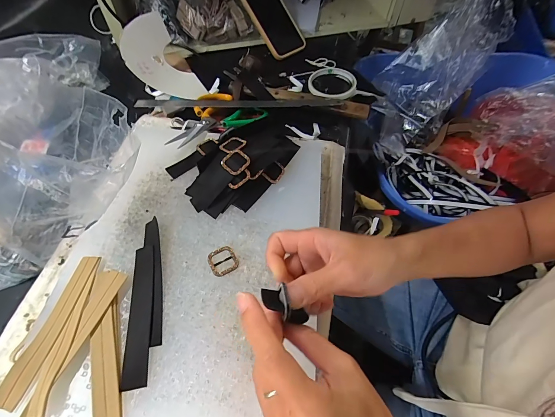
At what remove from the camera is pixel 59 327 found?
0.860 feet

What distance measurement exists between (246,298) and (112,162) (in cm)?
22.0

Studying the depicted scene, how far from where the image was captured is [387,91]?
28.43 inches

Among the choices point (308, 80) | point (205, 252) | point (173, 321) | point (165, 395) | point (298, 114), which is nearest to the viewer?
point (165, 395)

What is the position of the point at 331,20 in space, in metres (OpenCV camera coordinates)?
(0.119, -0.412, 0.635)

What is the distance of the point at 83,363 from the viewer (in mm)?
250

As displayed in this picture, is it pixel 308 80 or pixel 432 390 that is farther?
pixel 308 80

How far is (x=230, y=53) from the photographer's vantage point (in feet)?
1.960

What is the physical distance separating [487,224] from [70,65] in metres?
0.591

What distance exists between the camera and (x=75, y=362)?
249 millimetres

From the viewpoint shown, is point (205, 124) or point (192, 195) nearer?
point (192, 195)

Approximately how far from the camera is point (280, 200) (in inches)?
13.84

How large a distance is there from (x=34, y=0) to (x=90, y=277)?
59.5 cm

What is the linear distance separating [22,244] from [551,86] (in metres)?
1.076

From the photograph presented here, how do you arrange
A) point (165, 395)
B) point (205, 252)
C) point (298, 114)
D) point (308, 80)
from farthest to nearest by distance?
point (308, 80) > point (298, 114) > point (205, 252) > point (165, 395)

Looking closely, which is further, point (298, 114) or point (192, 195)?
point (298, 114)

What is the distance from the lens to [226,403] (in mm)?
238

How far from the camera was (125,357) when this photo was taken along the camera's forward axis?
9.99 inches

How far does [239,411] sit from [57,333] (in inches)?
6.94

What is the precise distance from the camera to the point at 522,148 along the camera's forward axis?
670 mm

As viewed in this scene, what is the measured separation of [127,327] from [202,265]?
0.086 metres

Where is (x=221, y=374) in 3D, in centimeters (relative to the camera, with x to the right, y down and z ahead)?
(-4.8, 14.3, 24.9)

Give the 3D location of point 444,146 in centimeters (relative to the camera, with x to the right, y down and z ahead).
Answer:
(41.3, -15.3, 71.6)
